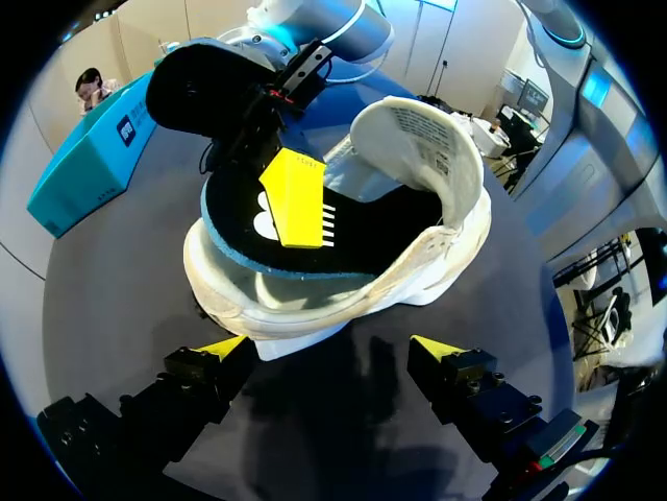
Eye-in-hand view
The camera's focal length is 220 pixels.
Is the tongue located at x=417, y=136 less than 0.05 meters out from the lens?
no
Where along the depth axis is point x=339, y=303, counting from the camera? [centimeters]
10.8 centimeters
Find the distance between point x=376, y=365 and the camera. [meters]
0.171 meters
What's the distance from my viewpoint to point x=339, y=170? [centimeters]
13.5 centimeters
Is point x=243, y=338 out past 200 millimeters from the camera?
no
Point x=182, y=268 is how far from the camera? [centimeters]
19.6 centimeters
